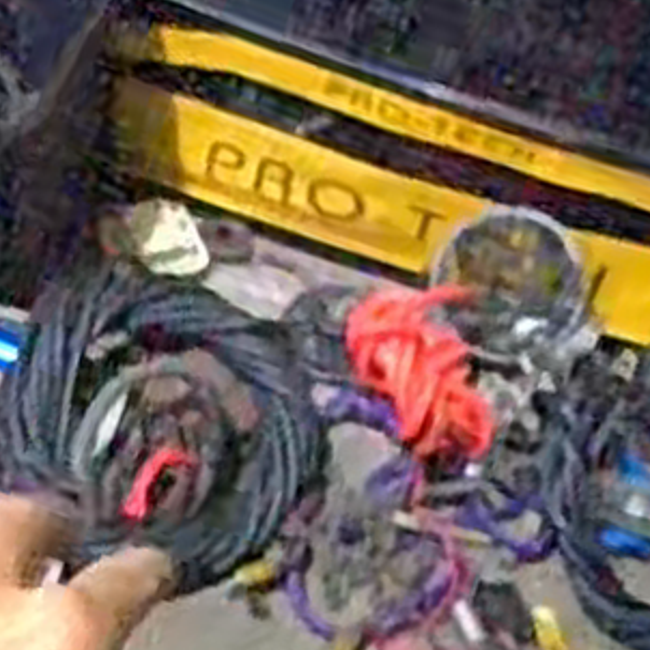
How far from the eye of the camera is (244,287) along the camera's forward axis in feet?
3.367

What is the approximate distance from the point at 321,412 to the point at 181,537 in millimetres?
128

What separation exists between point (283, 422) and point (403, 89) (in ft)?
0.658

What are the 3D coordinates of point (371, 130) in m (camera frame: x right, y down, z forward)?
(0.026, -0.113, 0.976)

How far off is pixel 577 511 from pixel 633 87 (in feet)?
0.770

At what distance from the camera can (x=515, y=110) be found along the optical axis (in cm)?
93.8

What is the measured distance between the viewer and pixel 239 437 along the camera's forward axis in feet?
3.008

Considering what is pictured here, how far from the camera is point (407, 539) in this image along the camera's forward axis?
3.005 ft

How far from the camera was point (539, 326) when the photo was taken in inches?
38.68

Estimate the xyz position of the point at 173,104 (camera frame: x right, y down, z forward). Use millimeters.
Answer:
(-91, -131, 988)

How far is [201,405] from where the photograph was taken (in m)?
0.914

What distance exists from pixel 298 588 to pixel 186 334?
15.7 centimetres

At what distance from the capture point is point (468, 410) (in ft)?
3.153

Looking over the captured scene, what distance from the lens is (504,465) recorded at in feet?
3.107

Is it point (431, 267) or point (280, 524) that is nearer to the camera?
point (280, 524)

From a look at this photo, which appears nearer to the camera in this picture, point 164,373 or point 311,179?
point 164,373

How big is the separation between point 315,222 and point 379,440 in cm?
14.6

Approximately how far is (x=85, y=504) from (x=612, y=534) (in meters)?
0.293

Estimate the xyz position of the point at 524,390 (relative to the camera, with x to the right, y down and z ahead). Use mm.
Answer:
(115, 39, 961)

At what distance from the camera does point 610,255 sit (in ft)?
3.187
